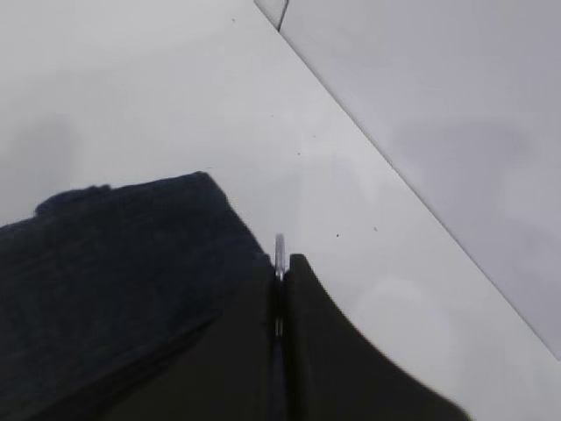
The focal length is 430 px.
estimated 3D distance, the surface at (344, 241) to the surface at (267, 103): 136 mm
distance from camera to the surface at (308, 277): 101 mm
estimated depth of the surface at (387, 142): 358 mm
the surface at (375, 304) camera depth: 326 mm
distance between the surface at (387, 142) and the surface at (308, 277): 276 mm
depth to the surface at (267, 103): 375 mm
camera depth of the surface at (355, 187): 361 mm
